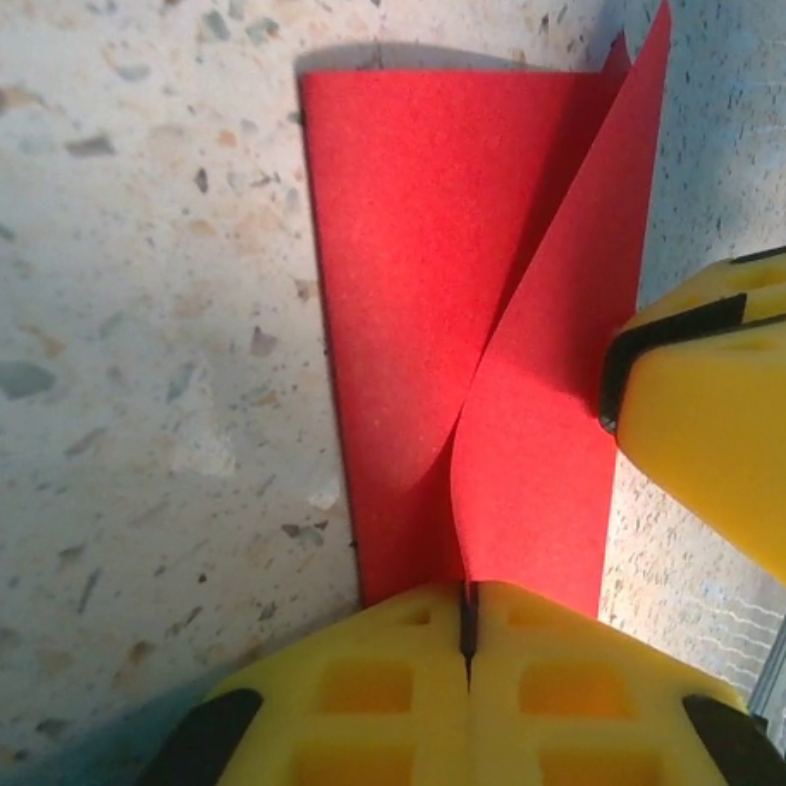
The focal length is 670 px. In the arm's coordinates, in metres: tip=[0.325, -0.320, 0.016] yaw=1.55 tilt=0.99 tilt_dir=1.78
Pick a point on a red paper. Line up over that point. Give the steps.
Red paper: pixel (429, 289)
Spot straight below the gripper: (444, 607)
Error right in the image ~ -0.002 m
Error up in the image ~ 0.046 m
Image right, in the arm's axes = (cos(yaw), sin(yaw)) = (cos(1.55), sin(1.55)) = (0.021, 1.000)
Image up, in the arm's axes = (-sin(yaw), cos(yaw)) = (-1.000, 0.021)
Move = error right * image right + error up * image up = -0.002 * (0.021, 1.000) + 0.046 * (-1.000, 0.021) = (-0.046, -0.001) m
New position = tip + move = (0.325, -0.320) + (-0.046, -0.001) = (0.279, -0.321) m
Distance to move = sqrt((-0.046)**2 + (-0.001)**2) = 0.046 m
Lined up to begin with (within 0.02 m)? 0.046 >= 0.02, so no
